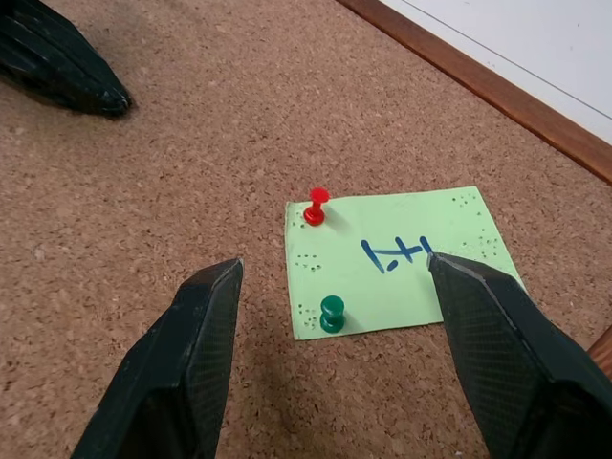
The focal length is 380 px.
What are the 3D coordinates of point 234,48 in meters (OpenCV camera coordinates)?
(-0.034, -0.094, 0.192)

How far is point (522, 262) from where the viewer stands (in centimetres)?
13.0

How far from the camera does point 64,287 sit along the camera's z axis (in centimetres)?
12.1

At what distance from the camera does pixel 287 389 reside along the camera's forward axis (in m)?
0.107

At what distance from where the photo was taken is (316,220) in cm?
13.5

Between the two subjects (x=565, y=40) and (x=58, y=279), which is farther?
(x=565, y=40)

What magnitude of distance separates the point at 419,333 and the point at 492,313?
0.045 metres

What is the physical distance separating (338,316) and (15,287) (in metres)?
0.105

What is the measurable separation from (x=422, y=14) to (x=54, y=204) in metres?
0.248

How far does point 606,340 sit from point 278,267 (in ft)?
0.343

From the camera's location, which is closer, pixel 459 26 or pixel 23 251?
pixel 23 251

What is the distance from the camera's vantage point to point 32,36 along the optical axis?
0.148 metres

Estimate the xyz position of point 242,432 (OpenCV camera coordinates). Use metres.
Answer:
(-0.016, 0.055, 0.101)

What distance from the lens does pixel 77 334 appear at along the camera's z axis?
11.3 centimetres

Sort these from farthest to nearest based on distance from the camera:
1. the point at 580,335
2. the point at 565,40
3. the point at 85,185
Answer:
the point at 565,40 > the point at 85,185 > the point at 580,335

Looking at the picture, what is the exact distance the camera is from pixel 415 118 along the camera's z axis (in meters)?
0.167

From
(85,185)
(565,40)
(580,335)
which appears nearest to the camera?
(580,335)

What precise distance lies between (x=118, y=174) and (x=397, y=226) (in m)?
0.109

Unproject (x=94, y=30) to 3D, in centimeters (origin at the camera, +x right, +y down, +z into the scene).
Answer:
(-11.2, -10.9, 20.0)

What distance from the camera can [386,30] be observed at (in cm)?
20.2

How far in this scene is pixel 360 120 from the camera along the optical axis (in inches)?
6.51

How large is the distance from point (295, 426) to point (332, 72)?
15.5cm

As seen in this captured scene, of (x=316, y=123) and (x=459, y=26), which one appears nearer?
(x=316, y=123)
